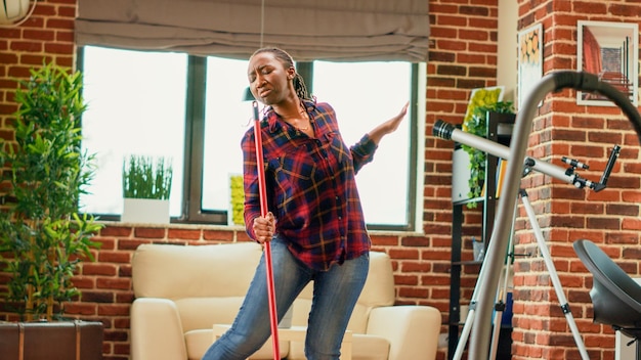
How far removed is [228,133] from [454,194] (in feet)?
4.60

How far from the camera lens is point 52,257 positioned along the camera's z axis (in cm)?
480

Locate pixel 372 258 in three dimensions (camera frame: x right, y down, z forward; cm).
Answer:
(29, 44, 521)

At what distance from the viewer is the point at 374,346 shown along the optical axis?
4621mm

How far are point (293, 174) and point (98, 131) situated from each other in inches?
122

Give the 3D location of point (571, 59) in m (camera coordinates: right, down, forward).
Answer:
(1.25, -0.60, 4.66)

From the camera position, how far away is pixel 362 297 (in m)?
5.14

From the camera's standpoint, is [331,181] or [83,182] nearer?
[331,181]

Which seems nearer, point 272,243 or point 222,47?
point 272,243

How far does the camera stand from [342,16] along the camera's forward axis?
562 centimetres

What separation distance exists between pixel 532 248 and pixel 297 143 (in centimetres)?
238

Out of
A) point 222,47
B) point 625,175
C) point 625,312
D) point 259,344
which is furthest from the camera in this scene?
point 222,47

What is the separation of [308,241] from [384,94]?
334 cm

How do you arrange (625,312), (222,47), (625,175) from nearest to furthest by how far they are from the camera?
(625,312) < (625,175) < (222,47)

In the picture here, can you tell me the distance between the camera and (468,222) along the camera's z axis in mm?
5672

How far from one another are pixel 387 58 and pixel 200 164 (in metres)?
1.30

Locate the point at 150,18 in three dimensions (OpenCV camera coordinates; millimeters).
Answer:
(-990, -936, 5426)

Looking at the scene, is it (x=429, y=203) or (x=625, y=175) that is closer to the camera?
(x=625, y=175)

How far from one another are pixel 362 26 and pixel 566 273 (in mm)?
1994

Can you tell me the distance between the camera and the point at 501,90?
5414mm

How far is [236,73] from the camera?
5.68 meters

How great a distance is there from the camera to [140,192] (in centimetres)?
531

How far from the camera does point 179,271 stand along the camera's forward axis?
16.3 feet
